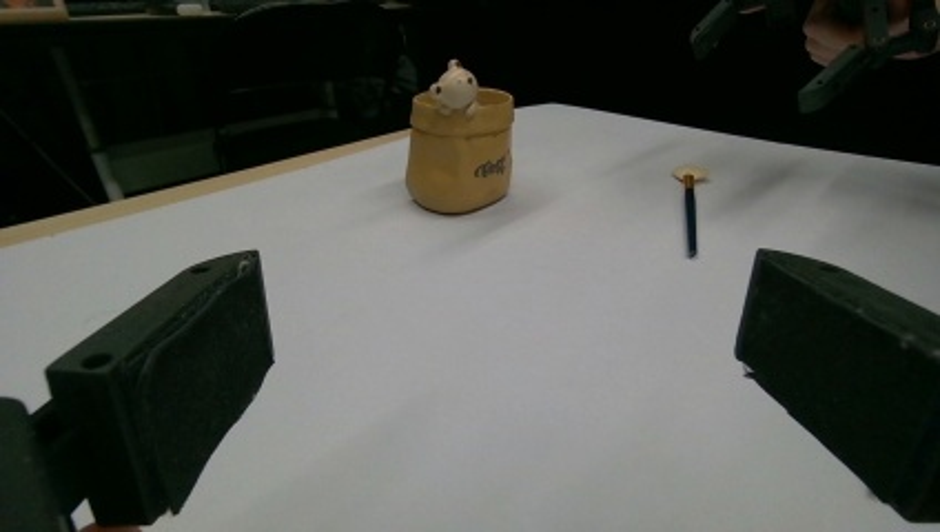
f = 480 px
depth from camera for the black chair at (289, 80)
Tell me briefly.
I'd say 1076 mm.
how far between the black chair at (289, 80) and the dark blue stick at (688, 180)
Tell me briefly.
About 950 mm.
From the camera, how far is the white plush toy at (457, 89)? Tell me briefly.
About 310 mm from the camera.
